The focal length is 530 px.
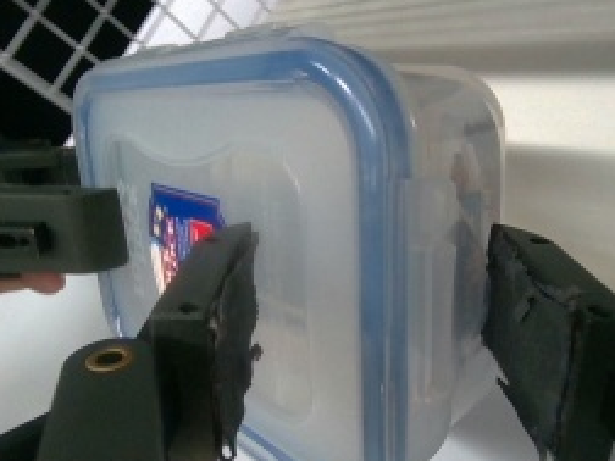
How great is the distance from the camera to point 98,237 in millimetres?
146

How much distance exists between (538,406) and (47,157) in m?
0.180

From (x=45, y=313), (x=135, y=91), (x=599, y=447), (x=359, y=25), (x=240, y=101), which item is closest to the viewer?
(x=599, y=447)

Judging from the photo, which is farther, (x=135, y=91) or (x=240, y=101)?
(x=135, y=91)

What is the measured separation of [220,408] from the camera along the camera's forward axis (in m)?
0.075

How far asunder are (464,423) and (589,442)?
0.339 feet

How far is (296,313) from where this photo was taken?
9.5 centimetres

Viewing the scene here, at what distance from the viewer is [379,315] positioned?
0.265 ft

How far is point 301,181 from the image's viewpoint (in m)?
0.089

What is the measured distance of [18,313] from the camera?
0.408 m

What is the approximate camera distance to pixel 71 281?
37.8 centimetres

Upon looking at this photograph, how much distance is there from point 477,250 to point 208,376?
5.7 centimetres

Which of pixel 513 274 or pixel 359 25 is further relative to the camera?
pixel 359 25

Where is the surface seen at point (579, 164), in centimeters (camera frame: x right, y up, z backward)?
(9.1, 2.2, -17.5)

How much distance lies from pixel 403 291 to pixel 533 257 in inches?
0.99

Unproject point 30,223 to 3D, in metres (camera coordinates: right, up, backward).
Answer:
(-0.074, 0.002, -0.143)

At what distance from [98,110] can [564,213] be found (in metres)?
0.154

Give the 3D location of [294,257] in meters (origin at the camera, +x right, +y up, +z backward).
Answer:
(-0.002, -0.005, -0.093)

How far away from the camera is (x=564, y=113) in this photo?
0.187 m

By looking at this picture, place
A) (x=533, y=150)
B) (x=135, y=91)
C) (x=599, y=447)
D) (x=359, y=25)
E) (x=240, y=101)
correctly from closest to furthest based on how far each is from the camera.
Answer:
1. (x=599, y=447)
2. (x=240, y=101)
3. (x=135, y=91)
4. (x=533, y=150)
5. (x=359, y=25)

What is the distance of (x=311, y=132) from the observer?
0.085m

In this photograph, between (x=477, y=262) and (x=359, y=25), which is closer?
(x=477, y=262)
